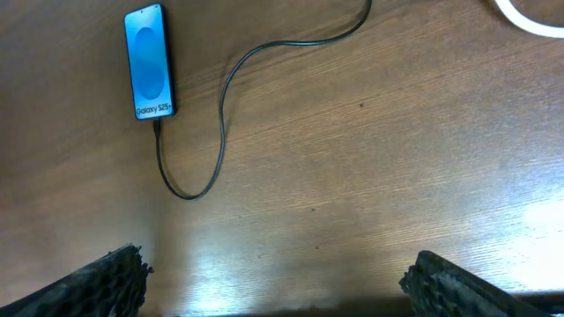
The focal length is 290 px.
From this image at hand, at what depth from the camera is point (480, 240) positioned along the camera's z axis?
29.6cm

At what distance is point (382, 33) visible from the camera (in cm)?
31.1

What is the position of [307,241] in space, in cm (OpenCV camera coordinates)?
(3.5, 10.7, 36.3)

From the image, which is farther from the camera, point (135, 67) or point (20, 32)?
point (20, 32)

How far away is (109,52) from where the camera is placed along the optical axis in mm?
454

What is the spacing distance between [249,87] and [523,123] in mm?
297

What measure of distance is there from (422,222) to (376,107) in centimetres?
13.7

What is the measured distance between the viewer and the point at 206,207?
16.26 inches

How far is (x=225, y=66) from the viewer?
0.382 metres

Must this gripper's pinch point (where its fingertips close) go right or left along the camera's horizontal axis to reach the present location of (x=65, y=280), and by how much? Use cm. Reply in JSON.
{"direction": "left", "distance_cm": 5.1}

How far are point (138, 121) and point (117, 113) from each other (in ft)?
0.154

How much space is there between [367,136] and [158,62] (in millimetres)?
308

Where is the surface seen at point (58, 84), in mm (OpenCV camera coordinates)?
(-393, -131, 503)

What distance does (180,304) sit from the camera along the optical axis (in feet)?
1.467

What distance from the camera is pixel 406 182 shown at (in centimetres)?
31.6

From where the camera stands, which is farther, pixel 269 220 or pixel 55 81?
pixel 55 81

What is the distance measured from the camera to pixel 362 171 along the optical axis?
0.332 m

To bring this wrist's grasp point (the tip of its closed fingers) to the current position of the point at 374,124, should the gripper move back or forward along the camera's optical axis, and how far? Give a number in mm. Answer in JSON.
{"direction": "forward", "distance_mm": 227}

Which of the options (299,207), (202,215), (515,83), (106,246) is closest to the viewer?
(515,83)

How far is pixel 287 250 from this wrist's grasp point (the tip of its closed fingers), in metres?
0.292

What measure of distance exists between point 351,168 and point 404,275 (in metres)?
0.133

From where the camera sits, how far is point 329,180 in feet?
1.139

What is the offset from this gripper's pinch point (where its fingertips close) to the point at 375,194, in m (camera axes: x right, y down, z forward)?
(0.111, 0.007, 0.234)

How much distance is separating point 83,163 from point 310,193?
409 millimetres

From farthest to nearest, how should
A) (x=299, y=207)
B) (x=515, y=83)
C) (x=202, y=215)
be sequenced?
1. (x=202, y=215)
2. (x=299, y=207)
3. (x=515, y=83)

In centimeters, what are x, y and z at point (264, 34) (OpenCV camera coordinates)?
(-1.8, -15.4, 35.9)

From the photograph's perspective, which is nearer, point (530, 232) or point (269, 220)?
point (530, 232)
